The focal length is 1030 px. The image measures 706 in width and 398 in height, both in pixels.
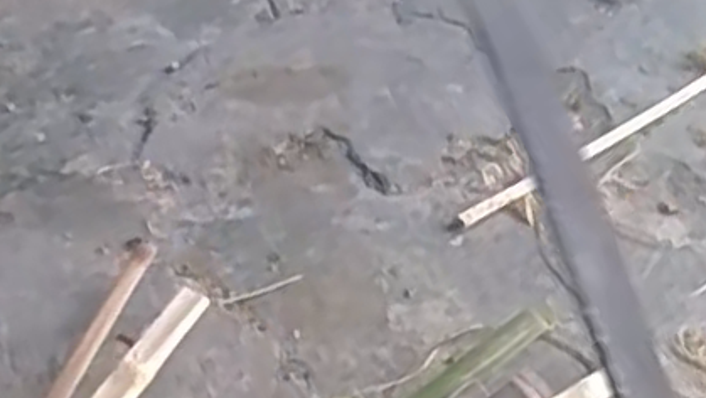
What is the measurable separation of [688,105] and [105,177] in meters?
0.777

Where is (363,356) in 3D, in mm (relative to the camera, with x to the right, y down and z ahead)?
(10, 155, 1023)

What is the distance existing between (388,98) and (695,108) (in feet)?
1.377

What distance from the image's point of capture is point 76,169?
126.7 cm

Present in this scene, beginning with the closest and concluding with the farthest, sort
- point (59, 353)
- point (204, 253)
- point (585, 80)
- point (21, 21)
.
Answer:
1. point (59, 353)
2. point (204, 253)
3. point (585, 80)
4. point (21, 21)

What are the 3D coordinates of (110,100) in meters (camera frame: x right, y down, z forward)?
(-0.322, -0.132, 1.388)

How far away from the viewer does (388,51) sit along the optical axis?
4.814 ft

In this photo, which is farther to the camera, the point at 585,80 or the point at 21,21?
the point at 21,21

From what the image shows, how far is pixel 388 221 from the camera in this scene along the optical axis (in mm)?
1180

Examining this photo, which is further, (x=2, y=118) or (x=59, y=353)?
(x=2, y=118)

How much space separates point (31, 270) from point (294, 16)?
61.7 cm

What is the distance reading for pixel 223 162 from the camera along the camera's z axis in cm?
127.2

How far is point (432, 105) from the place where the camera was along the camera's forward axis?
1354mm

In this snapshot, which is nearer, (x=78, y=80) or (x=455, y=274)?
(x=455, y=274)

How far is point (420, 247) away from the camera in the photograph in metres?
1.149

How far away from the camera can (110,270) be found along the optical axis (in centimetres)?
112.2

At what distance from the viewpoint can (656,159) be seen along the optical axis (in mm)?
1295

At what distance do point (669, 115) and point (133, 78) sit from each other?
73.3cm

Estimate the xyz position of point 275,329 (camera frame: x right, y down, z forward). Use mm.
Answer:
(-78, 132, 1051)

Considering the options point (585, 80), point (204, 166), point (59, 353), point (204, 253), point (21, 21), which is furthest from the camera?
point (21, 21)

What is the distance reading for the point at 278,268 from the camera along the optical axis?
1119mm

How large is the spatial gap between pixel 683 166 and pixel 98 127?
751 millimetres

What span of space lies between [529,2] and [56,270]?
83.6cm
